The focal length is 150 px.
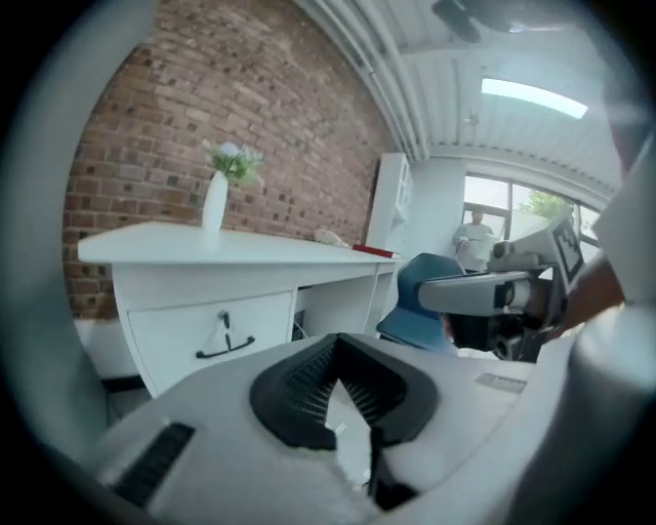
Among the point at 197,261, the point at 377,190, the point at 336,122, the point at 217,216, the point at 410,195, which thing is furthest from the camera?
the point at 410,195

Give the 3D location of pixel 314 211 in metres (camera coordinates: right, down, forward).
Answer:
(-0.115, -0.357, 1.079)

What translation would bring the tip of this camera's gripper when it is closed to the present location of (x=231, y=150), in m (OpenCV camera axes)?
(-0.341, -0.428, 0.293)

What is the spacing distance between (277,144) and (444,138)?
9.390 ft

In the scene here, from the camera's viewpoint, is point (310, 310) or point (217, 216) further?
point (310, 310)

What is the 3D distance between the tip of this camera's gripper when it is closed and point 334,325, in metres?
0.894

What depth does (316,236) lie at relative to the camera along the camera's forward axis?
103.7cm

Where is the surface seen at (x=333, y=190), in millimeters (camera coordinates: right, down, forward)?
(28, -573, 1182)

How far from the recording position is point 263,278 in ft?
0.911

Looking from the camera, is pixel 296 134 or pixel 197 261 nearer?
pixel 197 261

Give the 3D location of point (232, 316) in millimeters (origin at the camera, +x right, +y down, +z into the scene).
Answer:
(-174, 98, 240)

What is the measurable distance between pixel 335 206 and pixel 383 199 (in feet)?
2.195

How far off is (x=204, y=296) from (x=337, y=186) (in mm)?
1247

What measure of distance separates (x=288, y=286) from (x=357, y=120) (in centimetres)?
164.8

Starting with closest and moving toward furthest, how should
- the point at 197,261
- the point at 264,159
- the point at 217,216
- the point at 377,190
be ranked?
the point at 197,261 < the point at 217,216 < the point at 264,159 < the point at 377,190

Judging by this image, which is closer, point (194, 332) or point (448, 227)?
point (194, 332)

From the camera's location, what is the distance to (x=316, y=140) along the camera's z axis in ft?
2.975

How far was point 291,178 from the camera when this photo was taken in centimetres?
86.3

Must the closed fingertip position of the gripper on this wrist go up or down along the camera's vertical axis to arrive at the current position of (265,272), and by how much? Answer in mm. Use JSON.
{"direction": "up", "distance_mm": 33}

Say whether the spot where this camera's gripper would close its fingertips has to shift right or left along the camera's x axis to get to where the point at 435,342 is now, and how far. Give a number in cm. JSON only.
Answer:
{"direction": "right", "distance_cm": 47.4}

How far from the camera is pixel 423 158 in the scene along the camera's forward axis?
2146mm

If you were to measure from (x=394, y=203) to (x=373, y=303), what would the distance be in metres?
1.075

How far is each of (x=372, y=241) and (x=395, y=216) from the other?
581 mm

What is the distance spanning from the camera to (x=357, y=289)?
33.51 inches

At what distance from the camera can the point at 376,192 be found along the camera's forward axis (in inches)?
64.70

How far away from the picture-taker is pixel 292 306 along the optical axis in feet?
1.173

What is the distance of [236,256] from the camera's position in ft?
0.582
